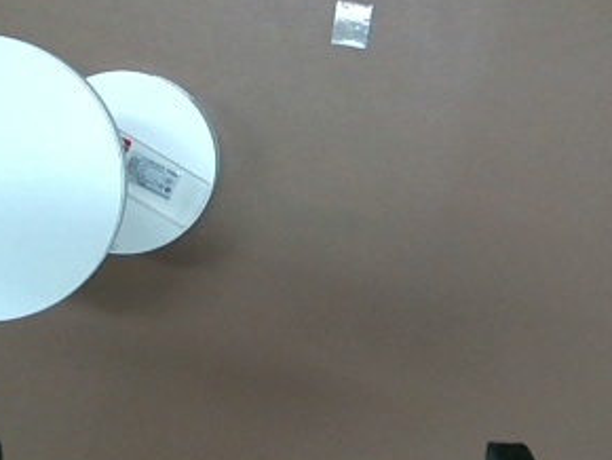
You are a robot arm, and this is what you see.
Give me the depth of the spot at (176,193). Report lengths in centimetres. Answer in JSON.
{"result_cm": 52.5}
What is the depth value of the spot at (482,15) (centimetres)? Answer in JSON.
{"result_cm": 54.4}
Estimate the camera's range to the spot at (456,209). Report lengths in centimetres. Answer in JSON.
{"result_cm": 56.5}
